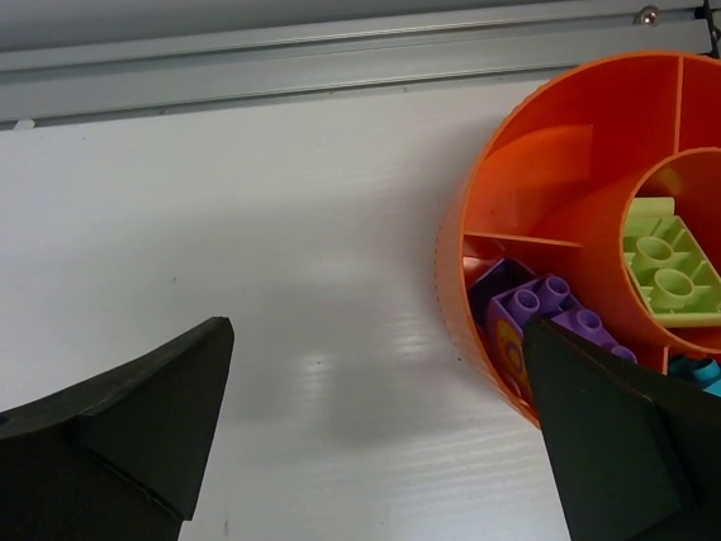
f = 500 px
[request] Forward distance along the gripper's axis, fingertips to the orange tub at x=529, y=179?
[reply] ~4.2 inches
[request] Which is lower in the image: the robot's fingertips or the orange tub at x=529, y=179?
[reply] the robot's fingertips
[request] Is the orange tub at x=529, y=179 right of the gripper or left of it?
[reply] right
